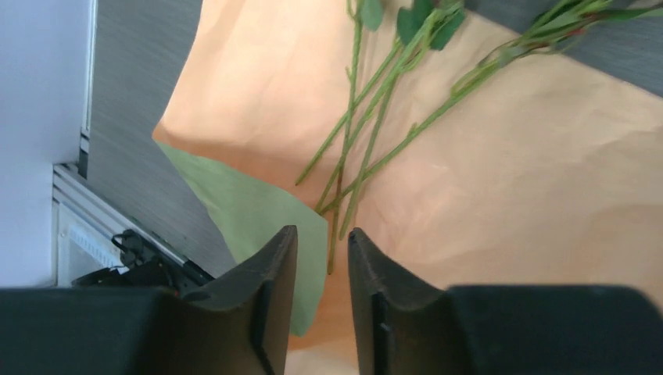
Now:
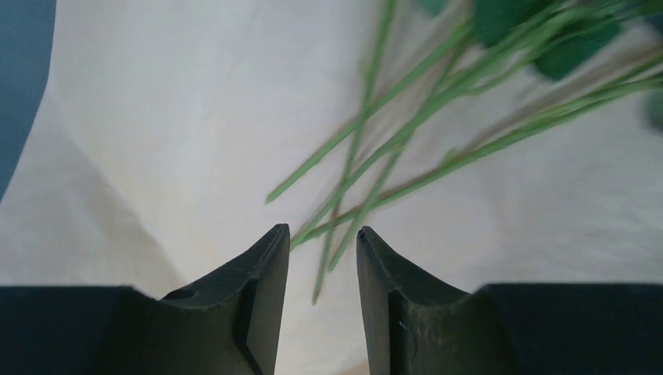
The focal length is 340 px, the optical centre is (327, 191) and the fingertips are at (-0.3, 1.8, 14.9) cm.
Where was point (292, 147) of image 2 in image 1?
[309, 139]
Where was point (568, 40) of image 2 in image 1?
[441, 29]
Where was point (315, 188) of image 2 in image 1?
[324, 170]
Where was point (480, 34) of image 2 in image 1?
[400, 36]
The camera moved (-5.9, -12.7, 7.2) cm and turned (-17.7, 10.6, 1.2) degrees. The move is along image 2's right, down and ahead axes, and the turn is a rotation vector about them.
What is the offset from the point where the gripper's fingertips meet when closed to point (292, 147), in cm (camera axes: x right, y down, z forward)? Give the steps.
Same point in image 1: (309, 139)
Lens distortion: small
Corrected for the turn = (309, 139) rotated by (17.7, -10.6, -1.2) degrees = (236, 20)
Disparity in y = 20 - 147 = -127 px
Pixels from centre = 20 - 191 = -171 px
Depth = (focal length × move down - pixels from centre × move ahead) / disparity = (340 × (-12.7) - (-171) × 7.2) / (-127) = (-4318 - (-1231.2)) / (-127) = -3086.8 / (-127) = 24.3 cm
Right of the camera = (x - centre x) × depth / focal length = (292 - 327) × 24.3 / 340 = -2.5 cm
Down from the camera = (y - centre y) × depth / focal length = (147 - 191) × 24.3 / 340 = -3.1 cm
Offset = (right, down, depth) - fingertips = (-2.5, -3.1, 24.3) - (-0.3, 1.8, 14.9) = (-2.2, -4.9, 9.4) cm
Between the fingers? no
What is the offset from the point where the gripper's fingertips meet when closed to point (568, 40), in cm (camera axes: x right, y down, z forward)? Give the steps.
Same point in image 1: (441, 29)
Lens distortion: small
Corrected for the turn = (441, 29) rotated by (17.7, -10.6, -1.2) degrees = (387, -117)
Disparity in x = 387 - 568 = -181 px
Pixels from centre = 387 - 327 = 60 px
Depth = (focal length × move right - pixels from centre × move ahead) / disparity = (340 × (-5.9) - 60 × 7.2) / (-181) = (-2006 - 432) / (-181) = -2438 / (-181) = 13.5 cm
Right of the camera ≈ 9.7 cm
Down from the camera ≈ -6.1 cm
Offset = (right, down, depth) - fingertips = (9.7, -6.1, 13.5) - (-0.3, 1.8, 14.9) = (10.0, -7.9, -1.4) cm
Between the fingers? no
